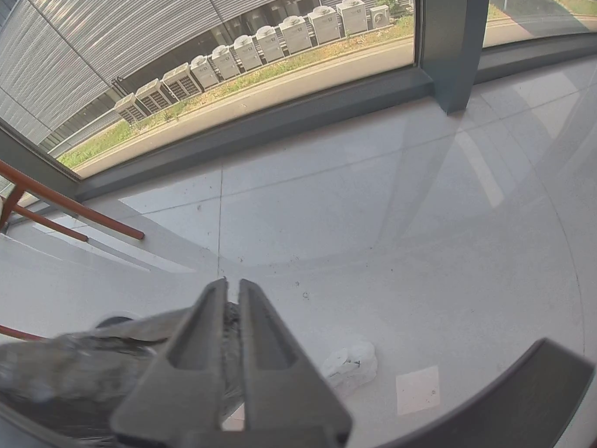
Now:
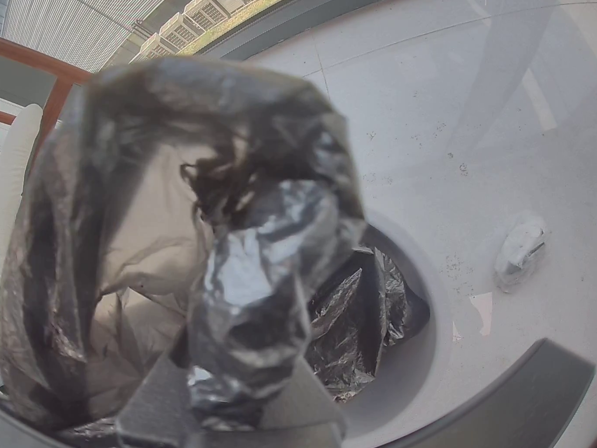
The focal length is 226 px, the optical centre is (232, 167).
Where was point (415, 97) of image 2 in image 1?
[279, 233]
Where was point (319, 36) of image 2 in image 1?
[226, 166]
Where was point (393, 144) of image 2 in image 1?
[254, 269]
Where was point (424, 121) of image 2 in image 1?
[281, 254]
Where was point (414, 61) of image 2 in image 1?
[287, 201]
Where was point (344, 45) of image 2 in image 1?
[240, 178]
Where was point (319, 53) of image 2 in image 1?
[222, 181]
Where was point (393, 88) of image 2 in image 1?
[265, 222]
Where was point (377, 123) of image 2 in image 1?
[246, 251]
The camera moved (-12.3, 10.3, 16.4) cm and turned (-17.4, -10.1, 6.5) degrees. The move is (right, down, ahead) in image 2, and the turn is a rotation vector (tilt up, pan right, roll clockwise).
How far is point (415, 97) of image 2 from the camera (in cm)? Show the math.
In image 1: (279, 233)
Lens distortion: too large to triangulate
Estimated depth ≈ 32.3 cm
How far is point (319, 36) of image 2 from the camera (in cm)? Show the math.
In image 1: (226, 166)
Lens distortion: too large to triangulate
Estimated depth ≈ 47.9 cm
